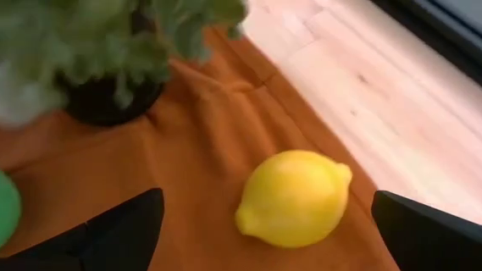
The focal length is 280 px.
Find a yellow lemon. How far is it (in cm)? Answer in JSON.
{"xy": [293, 197], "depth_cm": 11.7}
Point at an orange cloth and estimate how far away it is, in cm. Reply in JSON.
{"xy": [199, 169], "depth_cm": 14.9}
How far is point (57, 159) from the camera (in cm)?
14.7
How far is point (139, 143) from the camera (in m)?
0.153
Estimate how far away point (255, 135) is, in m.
0.160
